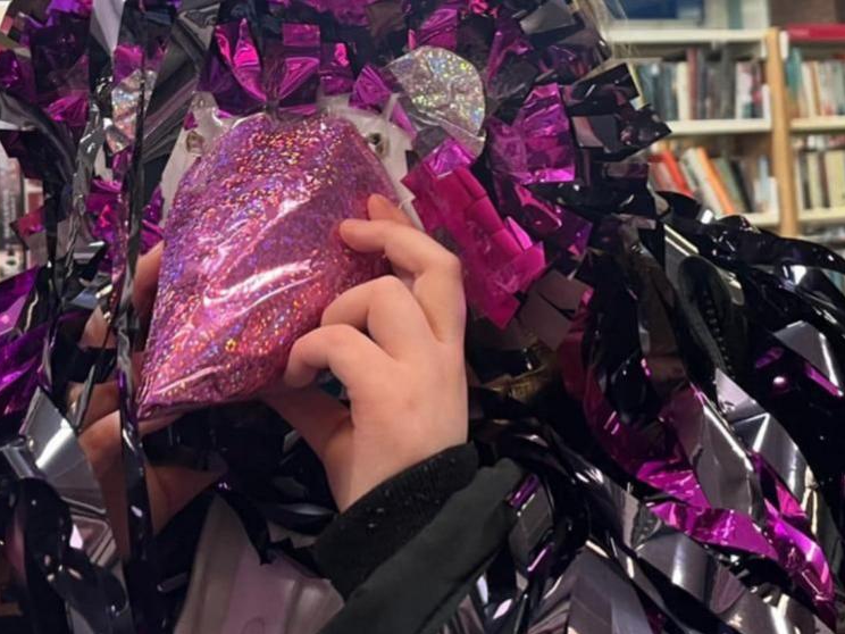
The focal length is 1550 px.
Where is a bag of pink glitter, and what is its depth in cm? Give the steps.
Pixel: (254, 257)
Edge pixels: (166, 414), (334, 118)
Size in the image = √((334 − 166)² + (414 − 118)²) = 340 px
Real size ≈ 16.8 cm
Distance = focal length × real size / size in the image = 1550 × 16.8 / 340 = 76.6 cm
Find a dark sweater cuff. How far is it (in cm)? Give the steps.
Pixel: (391, 517)
Edge pixels: (324, 572), (475, 448)
Size in the image = √((475 − 324)² + (572 − 448)²) = 195 px
Real size ≈ 9.1 cm
Distance = focal length × real size / size in the image = 1550 × 9.1 / 195 = 72.3 cm
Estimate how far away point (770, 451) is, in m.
0.810
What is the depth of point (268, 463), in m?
0.818
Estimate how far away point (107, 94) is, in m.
0.770
